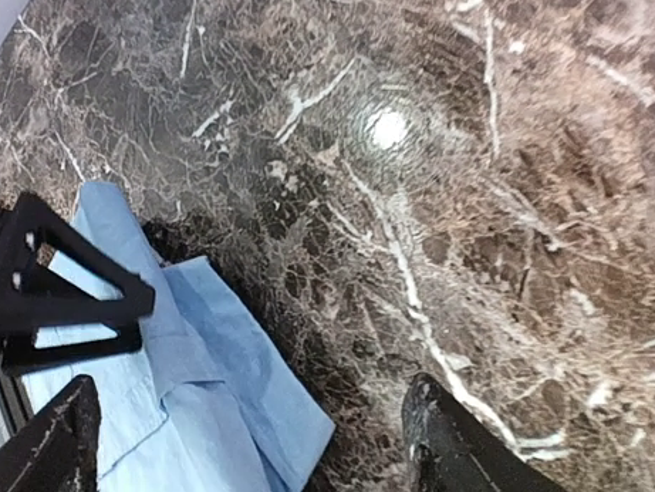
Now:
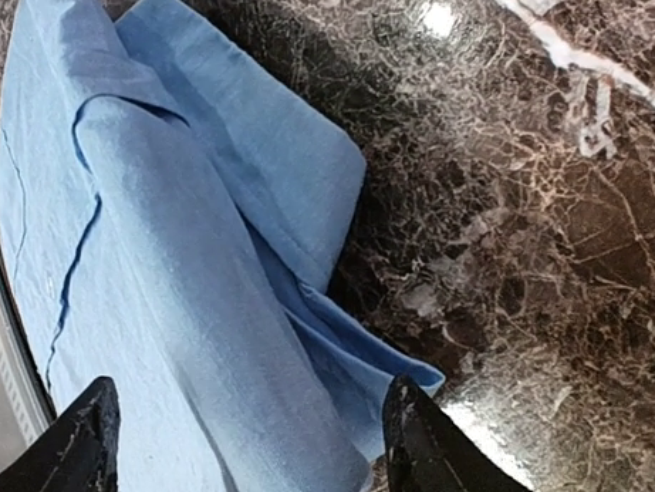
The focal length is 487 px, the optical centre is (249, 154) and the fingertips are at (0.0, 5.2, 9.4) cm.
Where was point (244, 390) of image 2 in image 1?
out of view
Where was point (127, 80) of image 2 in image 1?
[191, 359]
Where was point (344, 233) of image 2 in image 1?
[316, 462]
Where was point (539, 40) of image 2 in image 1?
[449, 384]
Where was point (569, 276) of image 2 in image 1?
out of view
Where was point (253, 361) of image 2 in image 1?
out of view
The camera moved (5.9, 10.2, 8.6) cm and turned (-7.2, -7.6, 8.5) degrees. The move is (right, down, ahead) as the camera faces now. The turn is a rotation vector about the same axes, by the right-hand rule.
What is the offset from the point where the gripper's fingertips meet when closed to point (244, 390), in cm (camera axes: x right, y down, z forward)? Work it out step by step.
Same point in image 1: out of view, so can't triangulate
Estimated depth ~ 9.3 cm
Right of the camera ~ -0.1 cm
Down from the camera ~ 4.9 cm
From the fingertips = (right, down, depth) - fingertips = (-0.1, 4.9, 9.3) - (0.0, 5.2, 9.4) = (-0.1, -0.3, -0.1) cm
Between the fingers? yes
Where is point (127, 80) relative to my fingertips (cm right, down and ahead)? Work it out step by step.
Same point in image 1: (191, 359)
Lens distortion: too large to triangulate
Estimated depth ~ 15.8 cm
Right of the camera ~ -4.1 cm
Down from the camera ~ -2.5 cm
From the fingertips = (right, down, depth) - fingertips = (-4.1, -2.5, 15.8) - (0.0, 5.2, 9.4) = (-4.1, -7.7, 6.4) cm
Between the fingers? no
